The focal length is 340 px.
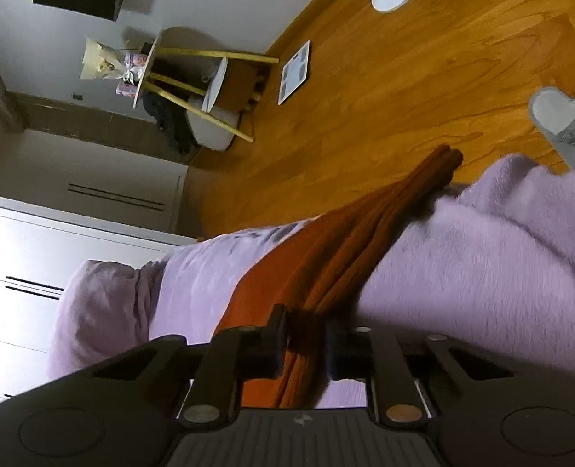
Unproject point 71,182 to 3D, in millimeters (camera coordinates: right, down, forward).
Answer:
(-2383, -553, 3211)

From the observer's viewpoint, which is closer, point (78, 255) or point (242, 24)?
point (242, 24)

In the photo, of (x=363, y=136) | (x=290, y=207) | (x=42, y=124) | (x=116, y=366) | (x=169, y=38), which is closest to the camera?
(x=116, y=366)

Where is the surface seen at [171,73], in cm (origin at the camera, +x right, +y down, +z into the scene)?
(-73.8, -100.5, 191.0)

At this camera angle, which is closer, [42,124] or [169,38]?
[169,38]

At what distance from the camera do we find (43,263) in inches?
69.70

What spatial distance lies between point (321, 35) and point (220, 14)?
0.569 metres

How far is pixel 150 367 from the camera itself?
0.241 feet

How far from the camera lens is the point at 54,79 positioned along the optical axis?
6.933 ft

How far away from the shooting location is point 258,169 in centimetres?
179.3

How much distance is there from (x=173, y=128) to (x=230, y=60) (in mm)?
590

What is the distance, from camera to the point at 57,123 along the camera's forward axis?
2.868 m

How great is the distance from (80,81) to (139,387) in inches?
115.71

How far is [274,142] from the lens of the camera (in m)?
1.687

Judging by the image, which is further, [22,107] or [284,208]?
[22,107]

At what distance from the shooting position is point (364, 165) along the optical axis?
1.056m

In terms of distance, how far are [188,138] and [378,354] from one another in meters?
2.300

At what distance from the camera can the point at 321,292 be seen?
15.7 cm

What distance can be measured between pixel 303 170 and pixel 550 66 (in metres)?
1.007

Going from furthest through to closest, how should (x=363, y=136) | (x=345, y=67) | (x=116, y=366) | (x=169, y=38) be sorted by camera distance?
(x=169, y=38) > (x=345, y=67) > (x=363, y=136) > (x=116, y=366)

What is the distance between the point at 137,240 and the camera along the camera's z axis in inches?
82.27

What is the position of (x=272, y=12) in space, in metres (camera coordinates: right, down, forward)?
(-0.091, -1.135, 1.498)

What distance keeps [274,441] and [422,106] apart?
978mm
